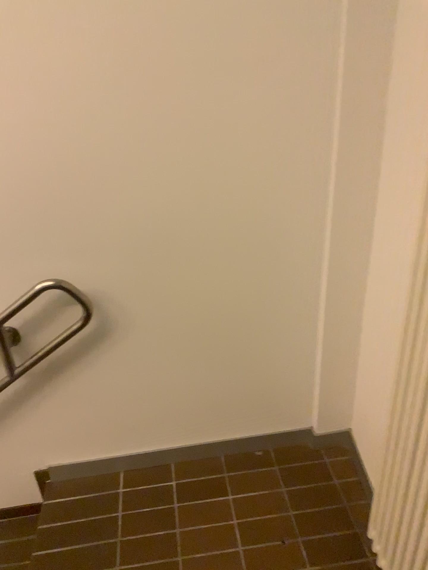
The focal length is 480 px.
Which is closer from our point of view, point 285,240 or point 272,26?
point 272,26

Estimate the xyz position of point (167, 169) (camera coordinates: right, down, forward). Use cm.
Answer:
(-14, -33, 142)

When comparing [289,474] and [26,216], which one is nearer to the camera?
[26,216]

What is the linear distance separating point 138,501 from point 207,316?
2.48 feet

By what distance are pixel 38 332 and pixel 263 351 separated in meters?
0.80

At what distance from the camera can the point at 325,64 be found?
135cm

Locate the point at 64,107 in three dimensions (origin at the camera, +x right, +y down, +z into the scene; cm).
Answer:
(-41, -47, 131)

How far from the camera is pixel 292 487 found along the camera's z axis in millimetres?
1800

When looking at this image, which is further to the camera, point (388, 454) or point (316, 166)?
point (316, 166)

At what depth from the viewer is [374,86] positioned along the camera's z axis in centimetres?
135

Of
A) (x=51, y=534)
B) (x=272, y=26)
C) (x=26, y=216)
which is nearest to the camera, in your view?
(x=272, y=26)

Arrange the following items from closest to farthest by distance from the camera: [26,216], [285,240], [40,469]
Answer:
[26,216] → [285,240] → [40,469]

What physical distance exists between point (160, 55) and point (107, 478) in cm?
155

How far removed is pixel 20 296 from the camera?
155 centimetres

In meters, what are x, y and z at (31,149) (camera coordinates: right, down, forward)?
(-0.52, -0.37, 1.35)

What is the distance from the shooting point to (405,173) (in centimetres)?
128

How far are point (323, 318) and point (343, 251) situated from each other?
266 millimetres

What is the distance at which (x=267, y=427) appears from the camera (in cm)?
194

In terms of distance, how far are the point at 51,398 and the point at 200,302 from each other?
667 millimetres

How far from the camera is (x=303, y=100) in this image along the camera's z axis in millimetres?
1378

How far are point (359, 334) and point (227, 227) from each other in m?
0.65

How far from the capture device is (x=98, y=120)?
1334mm

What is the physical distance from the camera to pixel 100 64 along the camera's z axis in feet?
4.17
